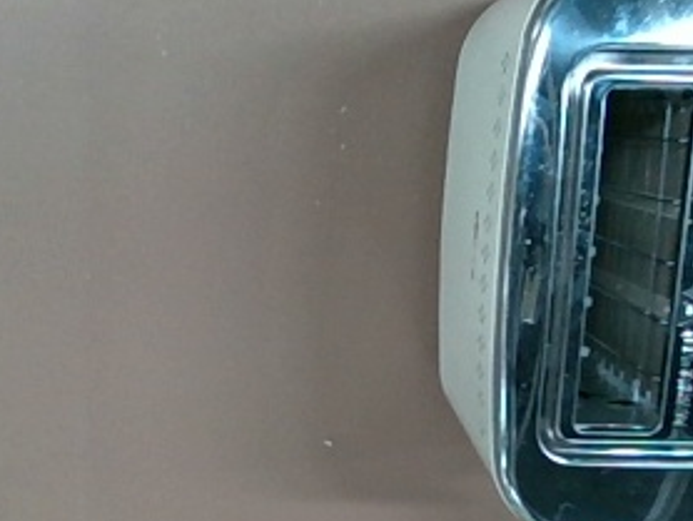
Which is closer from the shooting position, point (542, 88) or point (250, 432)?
point (542, 88)

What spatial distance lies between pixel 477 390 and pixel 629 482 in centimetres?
7.7

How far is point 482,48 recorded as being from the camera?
18.49 inches

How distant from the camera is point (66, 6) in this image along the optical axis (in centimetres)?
53.7

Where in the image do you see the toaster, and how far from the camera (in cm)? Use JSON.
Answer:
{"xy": [684, 233], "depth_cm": 39.5}

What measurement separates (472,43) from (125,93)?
19.0 cm

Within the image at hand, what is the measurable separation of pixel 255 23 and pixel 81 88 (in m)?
0.103

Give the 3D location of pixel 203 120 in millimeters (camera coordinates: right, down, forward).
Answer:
(-81, -77, 550)

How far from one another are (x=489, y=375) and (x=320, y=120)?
0.204 meters

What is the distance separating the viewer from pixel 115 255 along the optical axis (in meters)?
0.556

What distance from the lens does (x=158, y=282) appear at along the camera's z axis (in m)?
0.560

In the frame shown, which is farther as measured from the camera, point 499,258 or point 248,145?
point 248,145

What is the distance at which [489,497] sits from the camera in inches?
23.25

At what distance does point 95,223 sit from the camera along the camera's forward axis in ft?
1.814

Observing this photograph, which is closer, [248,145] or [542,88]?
[542,88]

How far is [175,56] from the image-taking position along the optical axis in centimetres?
54.4

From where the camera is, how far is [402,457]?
58.4 cm

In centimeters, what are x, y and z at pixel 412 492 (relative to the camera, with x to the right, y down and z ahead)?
(4.1, 14.3, 58.7)
